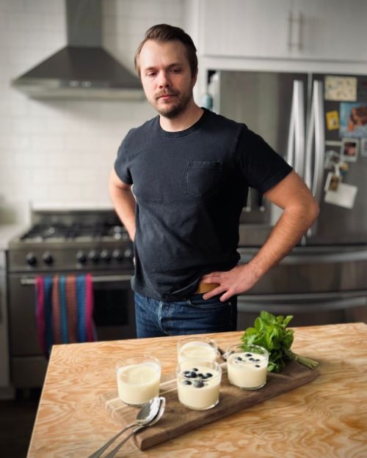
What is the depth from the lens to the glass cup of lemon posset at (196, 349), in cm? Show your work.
Opposite edges: (177, 351), (217, 348)
True size across the view: about 10.5 cm
Size in pixels = sqrt((217 - 177)^2 + (351 - 348)^2) = 40 px
Focal length: about 450 px
Distance = focal length * true size / size in pixels = 450 * 10.5 / 40 = 118.1 cm
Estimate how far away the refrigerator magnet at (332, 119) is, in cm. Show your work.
Opposite edges: (331, 110), (333, 130)
True size across the view: about 11.8 cm
Size in pixels = sqrt((333 - 331)^2 + (130 - 110)^2) = 20 px
Distance = focal length * true size / size in pixels = 450 * 11.8 / 20 = 265.5 cm
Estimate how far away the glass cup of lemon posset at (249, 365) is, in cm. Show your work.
Opposite edges: (226, 367), (268, 367)
True size across the view: about 9.8 cm
Size in pixels = 268 - 226 = 42 px
Distance = focal length * true size / size in pixels = 450 * 9.8 / 42 = 105.0 cm
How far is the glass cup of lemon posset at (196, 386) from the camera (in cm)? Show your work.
Opposite edges: (200, 361), (200, 410)
True size across the view: about 10.5 cm
Size in pixels = 410 - 361 = 49 px
Distance = focal length * true size / size in pixels = 450 * 10.5 / 49 = 96.4 cm
